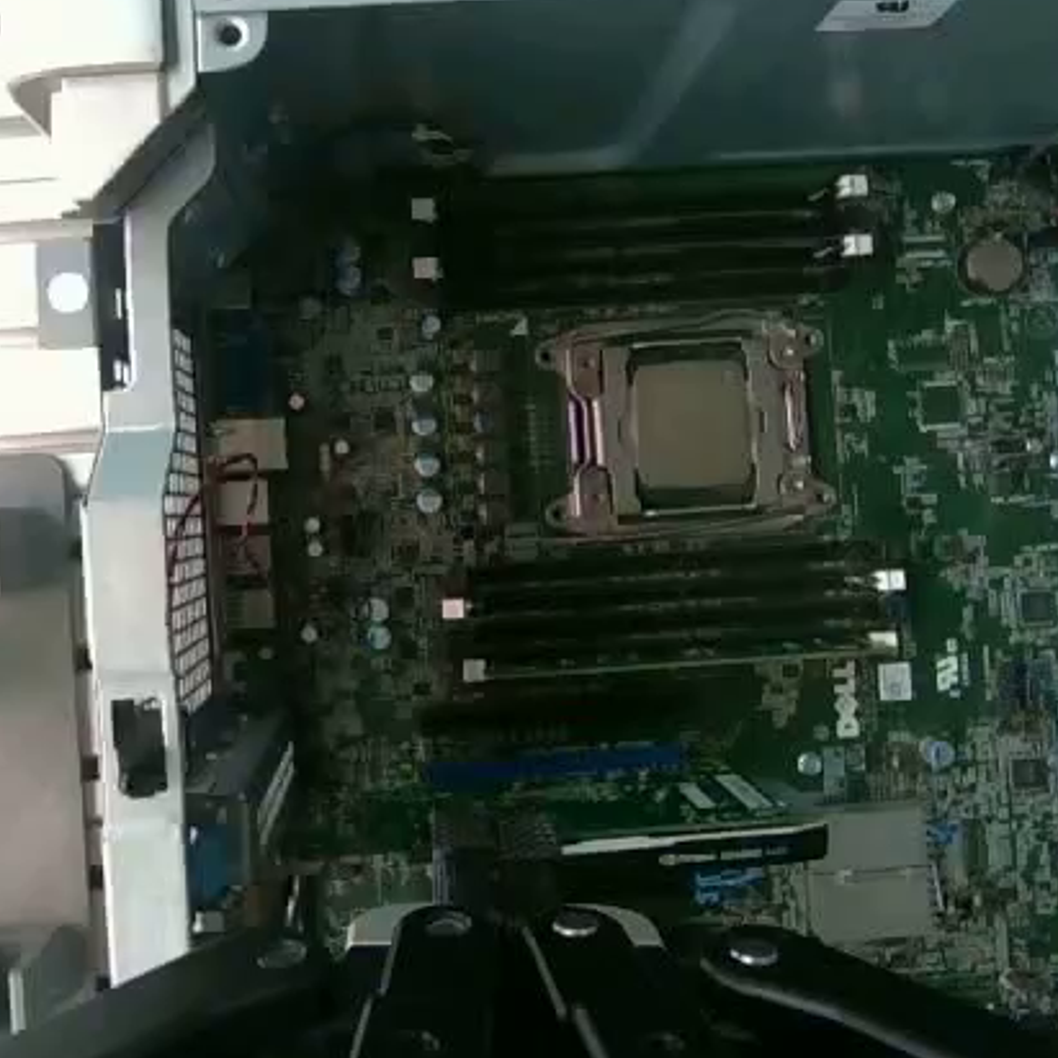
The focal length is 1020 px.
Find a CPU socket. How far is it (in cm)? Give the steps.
Location: (686, 408)
Opposite edges: (570, 430), (804, 419)
Size in the image = √((804 - 570)² + (430 - 419)²) = 234 px
Actual size ≈ 8.2 cm
Depth = focal length · actual size / size in the image = 1020 · 8.2 / 234 = 35.7 cm
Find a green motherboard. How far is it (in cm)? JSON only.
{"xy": [825, 631], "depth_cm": 35.7}
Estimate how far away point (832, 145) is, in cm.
35.4
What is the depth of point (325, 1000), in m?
0.105
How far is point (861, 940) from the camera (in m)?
0.351
